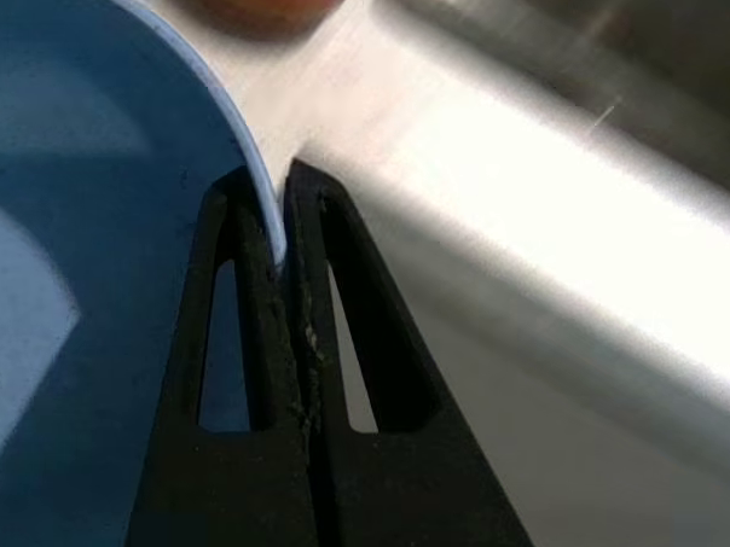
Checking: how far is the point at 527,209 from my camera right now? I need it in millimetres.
383 mm.
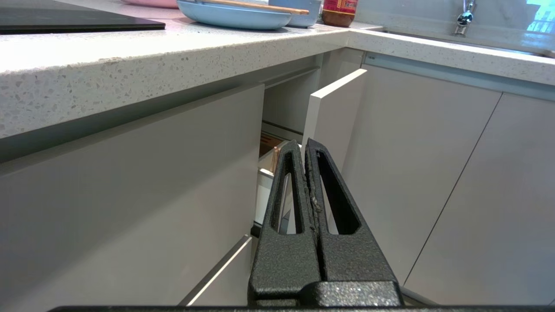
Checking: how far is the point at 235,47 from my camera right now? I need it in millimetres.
327 mm.
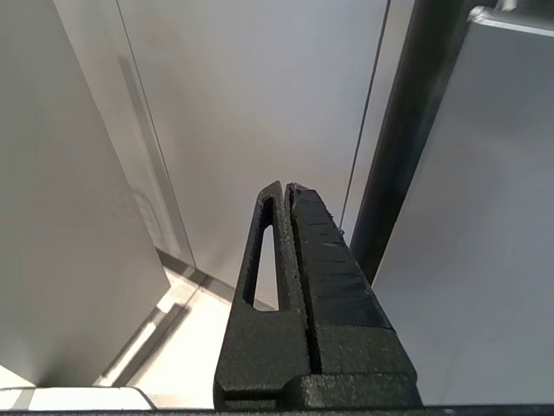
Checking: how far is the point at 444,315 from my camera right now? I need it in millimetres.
373 mm.
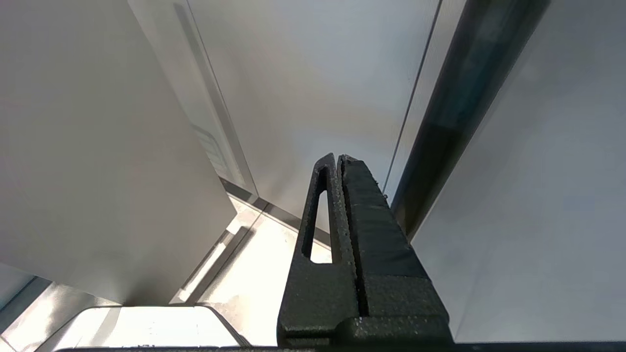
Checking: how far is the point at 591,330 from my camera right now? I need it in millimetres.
304 mm.
